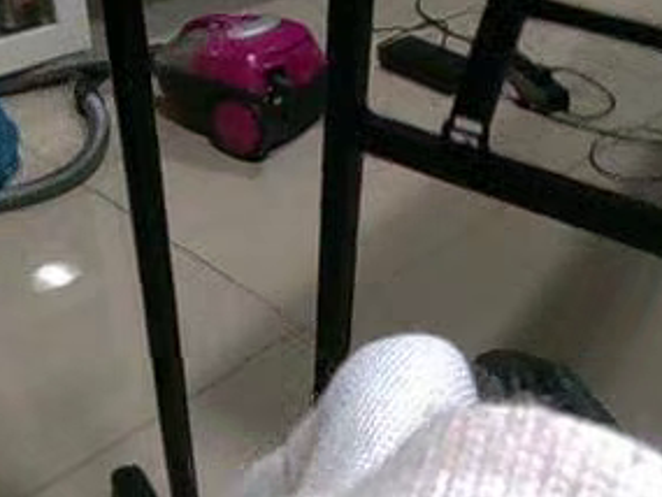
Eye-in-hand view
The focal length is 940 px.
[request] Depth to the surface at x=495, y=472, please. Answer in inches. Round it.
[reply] Close to 2 in.
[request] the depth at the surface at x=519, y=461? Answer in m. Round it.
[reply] Roughly 0.06 m from the viewpoint.
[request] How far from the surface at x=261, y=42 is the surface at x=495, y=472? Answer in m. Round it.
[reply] 1.34 m or so.
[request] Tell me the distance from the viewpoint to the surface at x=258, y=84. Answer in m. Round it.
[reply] Depth: 1.34 m.
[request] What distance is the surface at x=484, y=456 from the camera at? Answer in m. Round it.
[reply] 0.06 m from the camera.
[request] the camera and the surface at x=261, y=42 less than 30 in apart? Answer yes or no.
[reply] no
